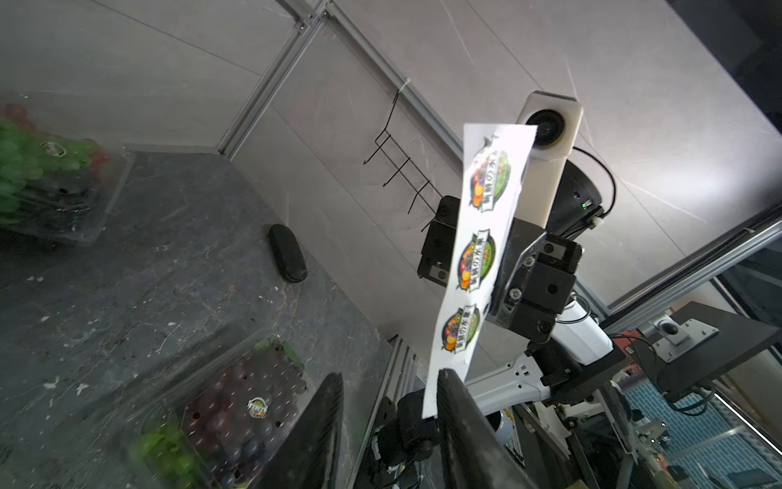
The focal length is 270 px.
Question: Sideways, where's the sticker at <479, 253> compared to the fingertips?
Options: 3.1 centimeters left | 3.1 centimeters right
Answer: 3.1 centimeters right

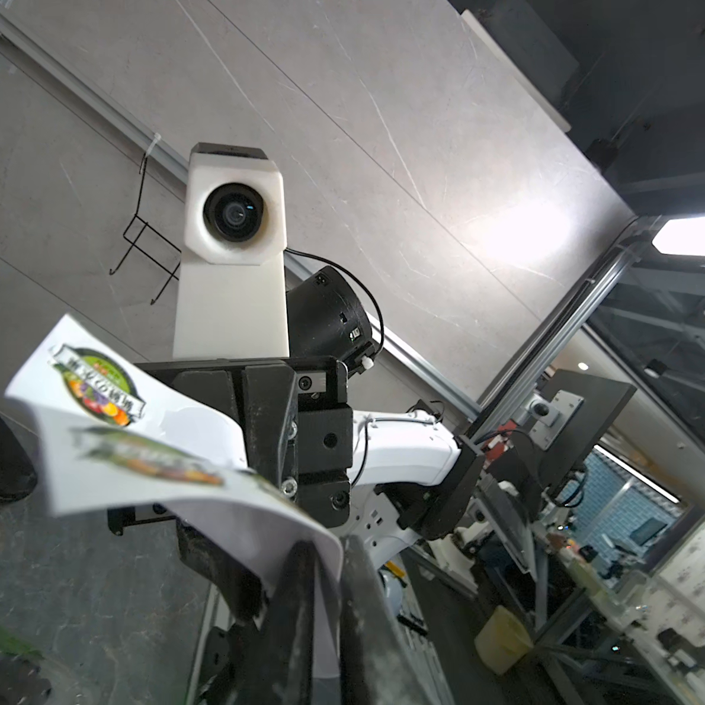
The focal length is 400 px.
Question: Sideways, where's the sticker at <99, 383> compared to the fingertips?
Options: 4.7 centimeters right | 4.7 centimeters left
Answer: 4.7 centimeters left

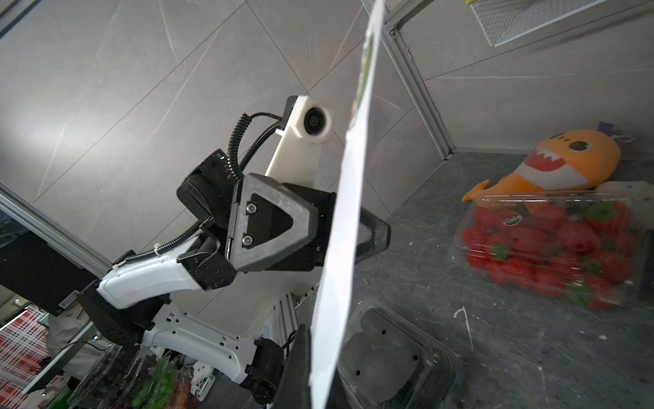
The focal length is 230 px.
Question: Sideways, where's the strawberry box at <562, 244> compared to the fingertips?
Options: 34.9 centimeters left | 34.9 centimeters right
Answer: 34.9 centimeters right

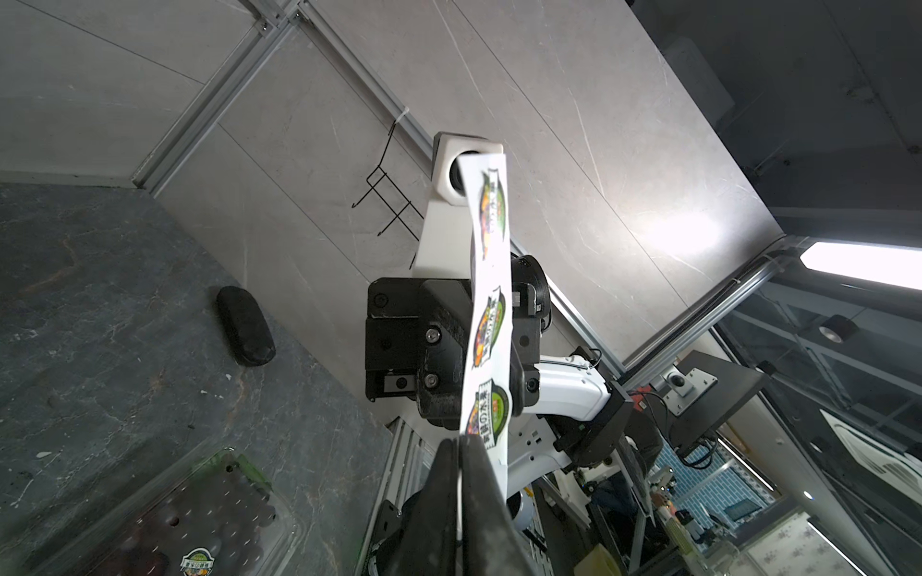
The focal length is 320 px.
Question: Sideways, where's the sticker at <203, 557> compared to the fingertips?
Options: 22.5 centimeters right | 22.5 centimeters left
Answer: 22.5 centimeters left

